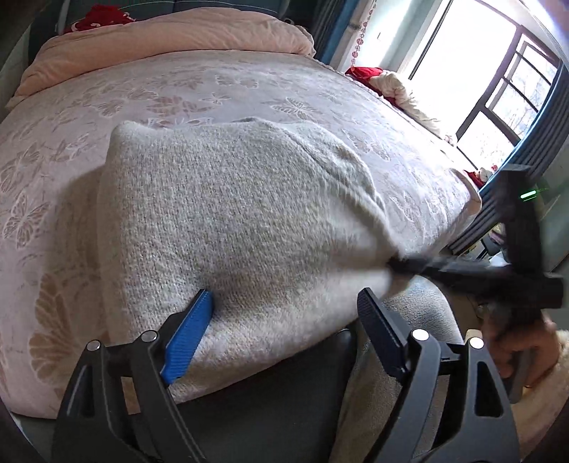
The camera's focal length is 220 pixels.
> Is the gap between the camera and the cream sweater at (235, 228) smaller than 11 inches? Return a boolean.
true
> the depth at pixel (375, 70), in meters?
That's 1.476 meters.
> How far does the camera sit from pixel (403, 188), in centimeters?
Around 35.8 centimeters.
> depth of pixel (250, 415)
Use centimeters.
I'd say 12.5 centimeters.
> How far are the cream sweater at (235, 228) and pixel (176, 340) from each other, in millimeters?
Roughly 69 millimeters in a straight line.
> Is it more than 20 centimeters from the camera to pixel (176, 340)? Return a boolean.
false
